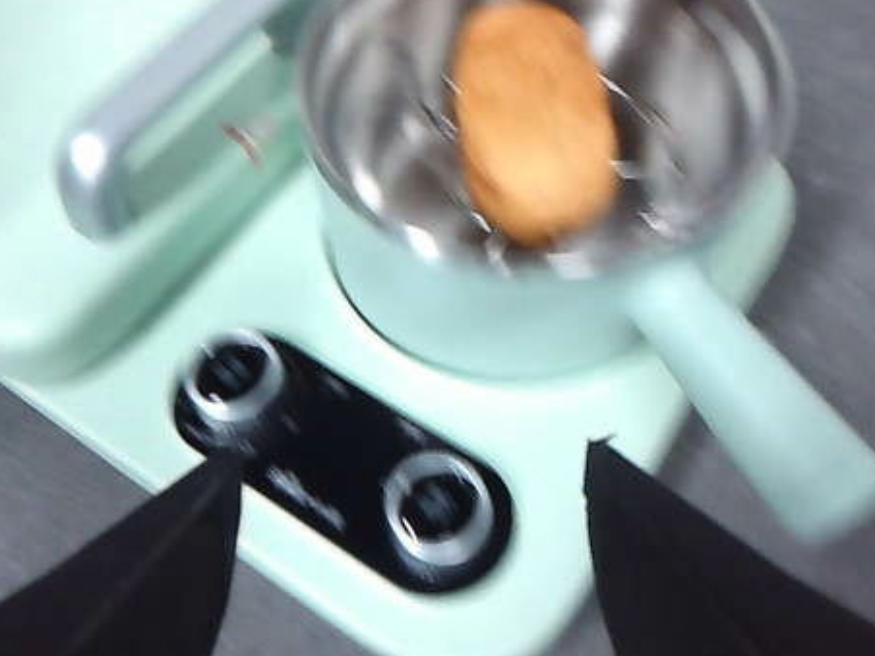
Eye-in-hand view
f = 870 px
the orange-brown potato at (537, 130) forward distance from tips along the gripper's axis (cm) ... 16.9
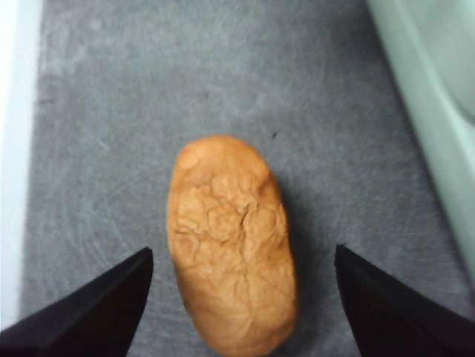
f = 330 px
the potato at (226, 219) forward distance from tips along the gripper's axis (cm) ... 1.3
